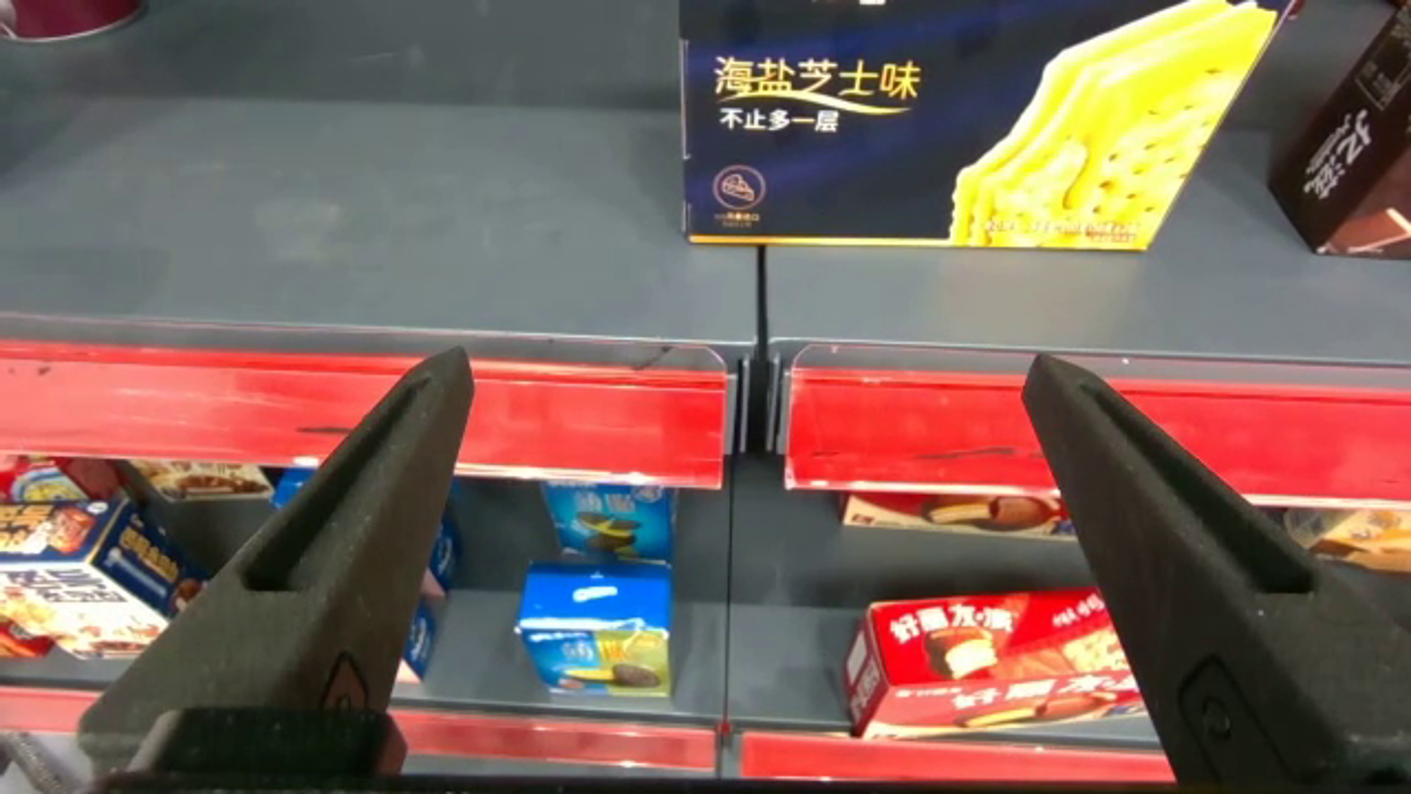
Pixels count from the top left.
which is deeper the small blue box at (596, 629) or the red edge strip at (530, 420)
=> the small blue box
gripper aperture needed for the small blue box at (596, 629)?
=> roughly 97 millimeters
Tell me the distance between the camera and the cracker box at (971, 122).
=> roughly 221 millimeters
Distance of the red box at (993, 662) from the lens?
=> roughly 463 millimeters
